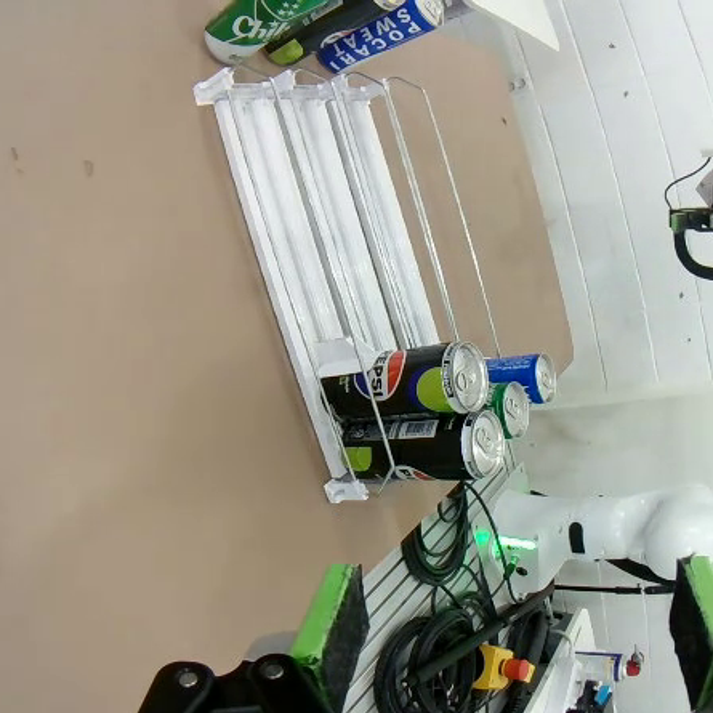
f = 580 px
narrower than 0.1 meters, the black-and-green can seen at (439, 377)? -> yes
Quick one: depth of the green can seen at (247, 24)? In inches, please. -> About 15.0 inches.
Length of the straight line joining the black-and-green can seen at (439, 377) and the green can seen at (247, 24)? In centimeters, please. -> About 32.3 centimeters.
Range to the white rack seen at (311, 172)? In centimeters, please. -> 50.5 centimeters.
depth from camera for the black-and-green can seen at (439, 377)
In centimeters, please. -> It's 41.9 centimeters away.
